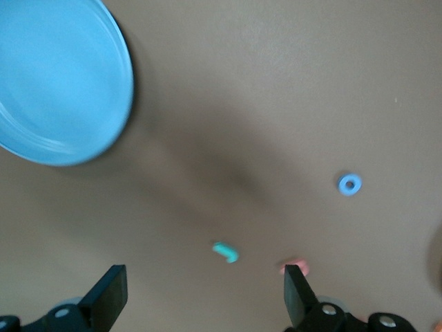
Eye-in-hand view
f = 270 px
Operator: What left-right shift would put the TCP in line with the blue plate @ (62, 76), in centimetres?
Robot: Maybe 16.9 centimetres to the left.
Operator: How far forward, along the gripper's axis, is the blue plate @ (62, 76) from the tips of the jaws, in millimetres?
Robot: Close to 146 millimetres.
